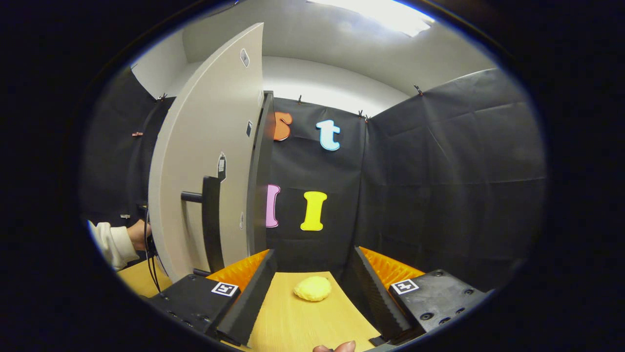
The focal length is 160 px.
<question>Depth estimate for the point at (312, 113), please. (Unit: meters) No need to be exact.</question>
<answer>It's 1.13 m away.</answer>
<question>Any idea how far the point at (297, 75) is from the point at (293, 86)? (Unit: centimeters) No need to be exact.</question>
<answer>Roughly 21 cm.</answer>
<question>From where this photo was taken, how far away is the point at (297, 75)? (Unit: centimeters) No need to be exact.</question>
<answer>I'd say 125 cm.</answer>
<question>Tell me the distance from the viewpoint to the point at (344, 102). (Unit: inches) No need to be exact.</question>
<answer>Roughly 50 in.</answer>
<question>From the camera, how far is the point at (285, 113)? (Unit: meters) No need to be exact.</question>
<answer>About 1.06 m.</answer>
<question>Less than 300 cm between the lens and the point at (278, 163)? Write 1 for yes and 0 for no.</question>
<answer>1</answer>
